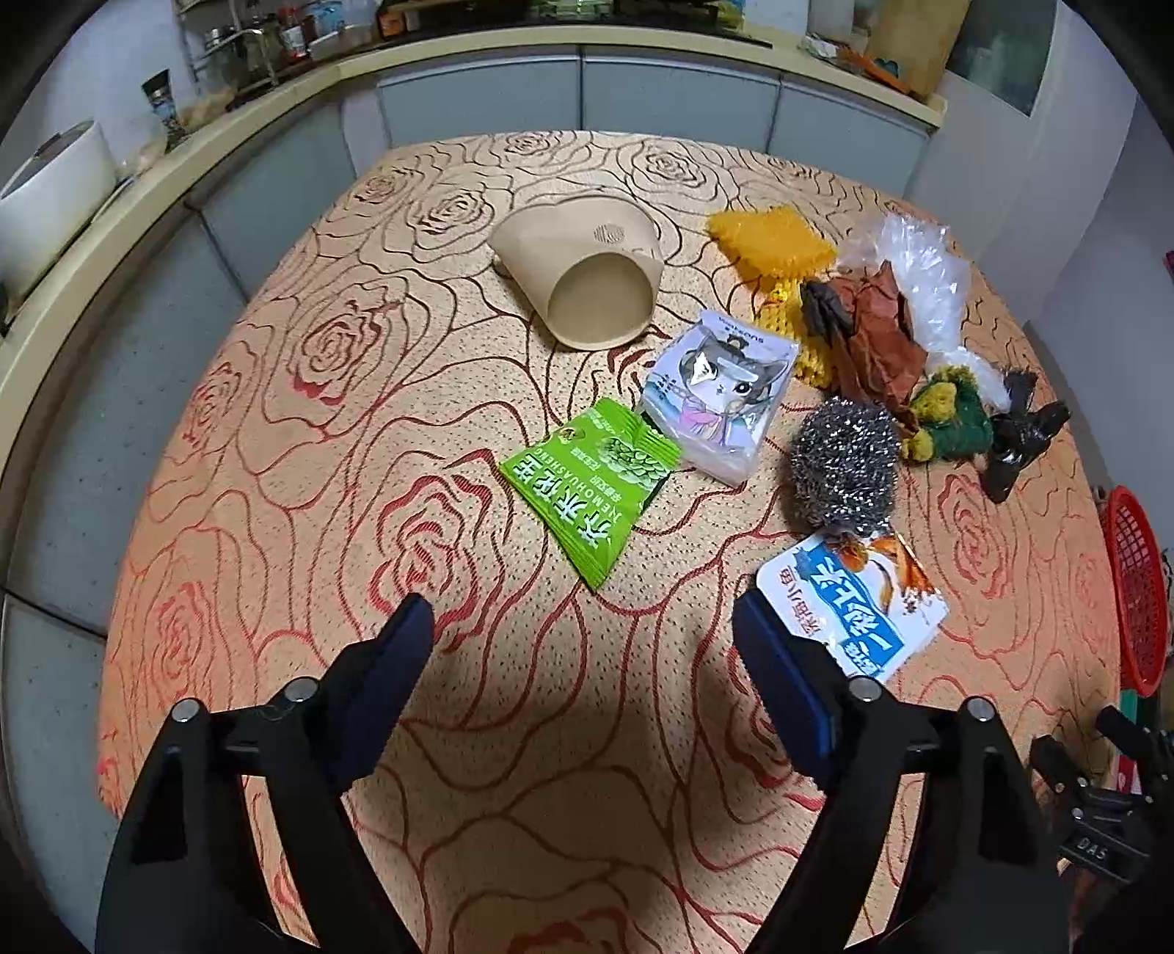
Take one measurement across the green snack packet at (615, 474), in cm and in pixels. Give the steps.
Physical span ~ 5.6 cm
Opposite edges: (549, 526), (664, 437)
Span in the image = sqrt((664 - 549)**2 + (526 - 437)**2) = 145 px
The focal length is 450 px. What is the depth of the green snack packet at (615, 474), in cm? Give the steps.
Depth = focal length * physical span / span in the image = 450 * 5.6 / 145 = 17.4 cm
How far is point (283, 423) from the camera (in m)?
0.19
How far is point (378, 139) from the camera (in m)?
0.60
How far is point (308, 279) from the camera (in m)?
0.25
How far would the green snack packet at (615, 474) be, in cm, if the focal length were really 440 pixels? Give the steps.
Depth = focal length * physical span / span in the image = 440 * 5.6 / 145 = 17.0 cm
